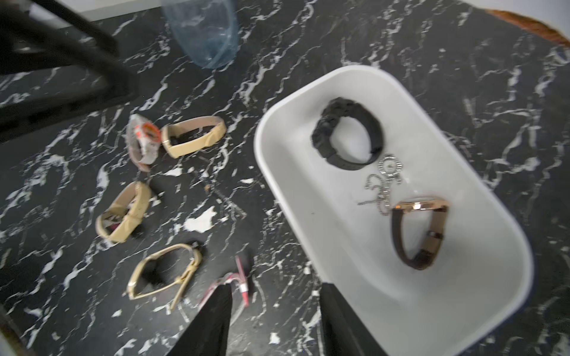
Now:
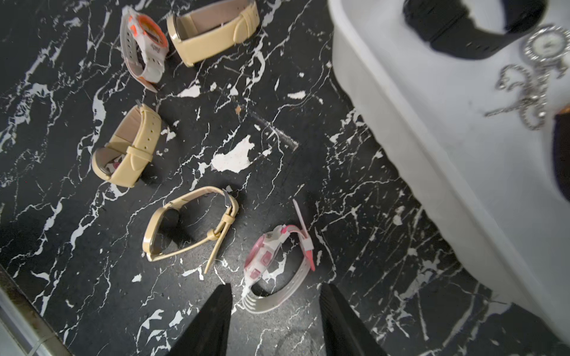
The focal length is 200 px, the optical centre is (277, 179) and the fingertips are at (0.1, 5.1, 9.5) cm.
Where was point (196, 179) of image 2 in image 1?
[172, 236]
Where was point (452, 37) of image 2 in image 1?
[333, 160]
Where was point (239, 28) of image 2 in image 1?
[209, 139]
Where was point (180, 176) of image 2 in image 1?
[160, 233]
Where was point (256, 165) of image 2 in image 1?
[216, 228]
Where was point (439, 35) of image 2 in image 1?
[328, 157]
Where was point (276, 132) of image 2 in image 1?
[232, 205]
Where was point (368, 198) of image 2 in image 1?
[289, 255]
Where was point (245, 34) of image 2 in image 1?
[214, 141]
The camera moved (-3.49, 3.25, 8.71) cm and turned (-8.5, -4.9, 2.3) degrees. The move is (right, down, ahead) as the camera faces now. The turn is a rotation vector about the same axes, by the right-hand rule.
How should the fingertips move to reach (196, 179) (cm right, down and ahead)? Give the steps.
Same point in image 1: (172, 236)
Lens distortion: small, but non-square pixels can throw off triangulation
Estimated depth: about 17.8 cm
Right of the camera = (x - centre x) * depth / focal length = (196 - 277) * 17.8 / 200 = -7.2 cm
Down from the camera = (y - centre y) * depth / focal length = (179 - 179) * 17.8 / 200 = 0.0 cm
From the fingertips = (right, down, depth) - fingertips = (-7.2, 0.0, 17.8) - (0.1, 5.1, 9.5) = (-7.3, -5.1, 8.3) cm
If I closed now, would that point be between the fingertips? no
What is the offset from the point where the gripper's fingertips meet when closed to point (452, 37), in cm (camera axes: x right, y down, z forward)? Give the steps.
Same point in image 1: (333, 160)
Lens distortion: small
With the camera's turn undone = (333, 160) rotated by (8.5, 4.9, -2.3) degrees = (352, 126)
Shift in x = 352 - 452 = -100 px
Pixels from centre = 352 - 277 = 75 px
Depth = (focal length * move right - pixels from centre * move ahead) / shift = (200 * (-3.49) - 75 * 8.71) / (-100) = (-698 - 653.25) / (-100) = -1351.25 / (-100) = 13.5 cm
Right of the camera: about 11.9 cm
Down from the camera: about -9.0 cm
From the fingertips = (right, down, depth) - fingertips = (11.9, -9.0, 13.5) - (0.1, 5.1, 9.5) = (11.8, -14.1, 4.0) cm
If I closed now, would that point be between the fingertips? no
